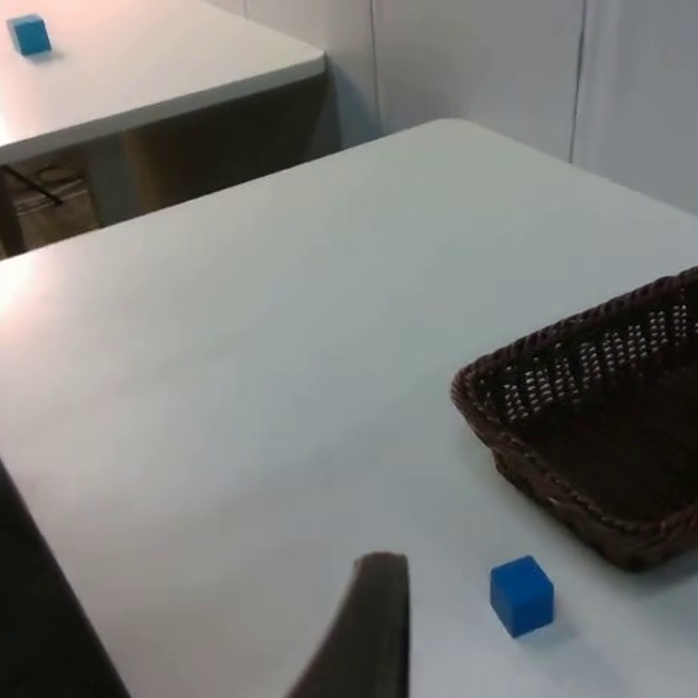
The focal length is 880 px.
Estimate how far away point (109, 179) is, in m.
1.34
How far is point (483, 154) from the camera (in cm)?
107.4
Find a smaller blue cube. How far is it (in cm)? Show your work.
Location: (522, 594)
Opposite edges: (506, 561), (537, 628)
Apparent size = sqrt((537 - 506)**2 + (628 - 561)**2) = 74 px
True size ~ 4.2 cm
Depth = focal length * true size / apparent size = 880 * 4.2 / 74 = 49.9 cm
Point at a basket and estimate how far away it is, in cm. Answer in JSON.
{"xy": [611, 422], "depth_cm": 65.3}
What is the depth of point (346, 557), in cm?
57.6
